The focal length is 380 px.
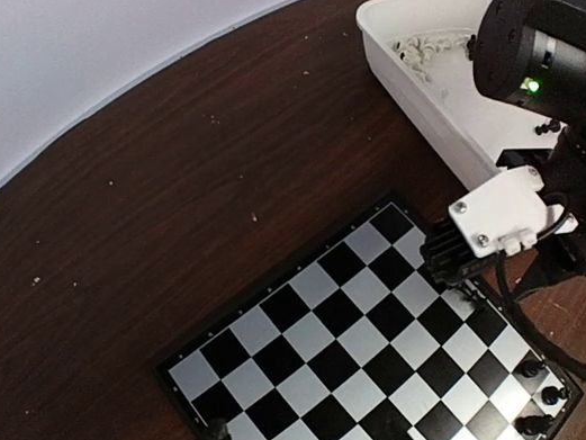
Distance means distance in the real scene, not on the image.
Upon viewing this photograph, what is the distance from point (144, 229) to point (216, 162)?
10.6 centimetres

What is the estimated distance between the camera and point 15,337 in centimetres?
31.4

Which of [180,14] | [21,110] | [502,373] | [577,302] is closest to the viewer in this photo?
[502,373]

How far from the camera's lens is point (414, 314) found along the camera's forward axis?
11.86 inches

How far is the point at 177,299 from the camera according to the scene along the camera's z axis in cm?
33.2

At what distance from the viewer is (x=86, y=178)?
40.7 cm

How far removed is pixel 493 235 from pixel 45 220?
1.460ft

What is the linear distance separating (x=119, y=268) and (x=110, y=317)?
51mm

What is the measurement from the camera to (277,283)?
12.62 inches

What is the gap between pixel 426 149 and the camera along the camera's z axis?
40.7 cm

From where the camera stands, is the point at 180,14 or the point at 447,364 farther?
the point at 180,14

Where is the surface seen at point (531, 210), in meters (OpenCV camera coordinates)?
(0.136, -0.007, 0.187)

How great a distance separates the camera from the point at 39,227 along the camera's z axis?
37.7cm

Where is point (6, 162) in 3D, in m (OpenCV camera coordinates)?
(-0.404, -0.087, 0.427)

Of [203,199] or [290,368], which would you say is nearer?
[290,368]

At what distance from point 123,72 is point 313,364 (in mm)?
467

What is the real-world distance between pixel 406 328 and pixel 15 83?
0.527 meters

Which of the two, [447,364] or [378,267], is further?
[378,267]

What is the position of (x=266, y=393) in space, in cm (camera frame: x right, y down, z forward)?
(-2.2, 13.5, 27.6)

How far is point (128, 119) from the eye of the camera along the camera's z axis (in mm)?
450

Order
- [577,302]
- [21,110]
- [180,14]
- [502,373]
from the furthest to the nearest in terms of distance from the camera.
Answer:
[180,14], [21,110], [577,302], [502,373]

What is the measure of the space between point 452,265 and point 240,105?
33.8cm

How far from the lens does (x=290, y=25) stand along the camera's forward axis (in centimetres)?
53.6
